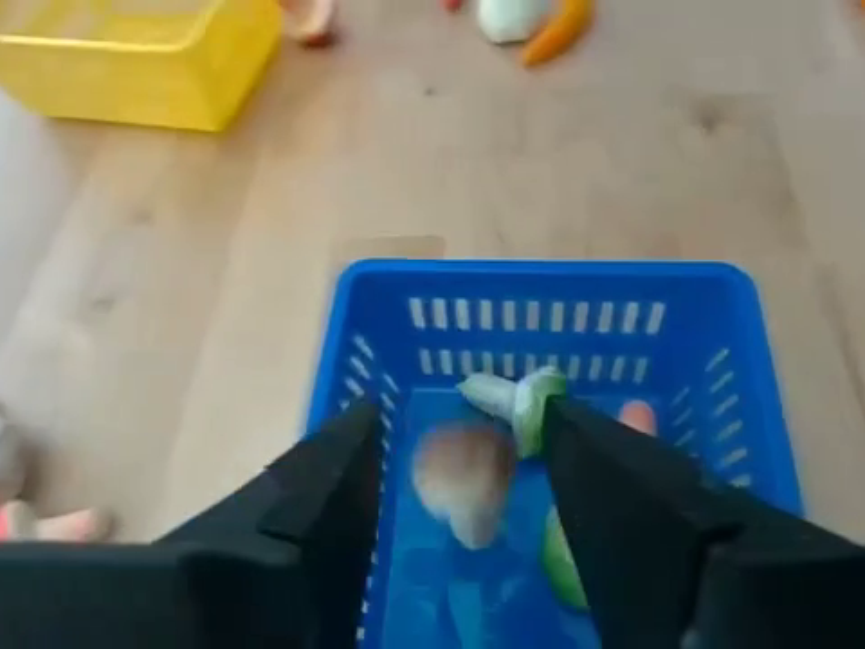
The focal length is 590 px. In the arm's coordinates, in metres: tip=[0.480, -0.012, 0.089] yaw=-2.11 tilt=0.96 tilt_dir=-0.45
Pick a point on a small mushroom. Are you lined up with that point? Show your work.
Small mushroom: at (465, 453)
Going straight down, the gripper lands at: (475, 500)
Gap right in the picture ≈ -0.002 m
Gap up in the picture ≈ 0.011 m
Picture right, in the arm's axes = (cos(yaw), sin(yaw)) = (cos(-2.11), sin(-2.11)) = (-0.513, -0.858)
Picture up, in the arm's axes = (-sin(yaw), cos(yaw)) = (0.858, -0.513)
Move = gap right × picture right + gap up × picture up = -0.002 × (-0.513, -0.858) + 0.011 × (0.858, -0.513) = (0.010, -0.004) m
New position = tip + move = (0.480, -0.012) + (0.010, -0.004) = (0.490, -0.016) m
Distance to move = √(0.010² + (-0.004)²) = 0.011 m
Lined up (within 0.02 m)? 0.011 < 0.02, so yes
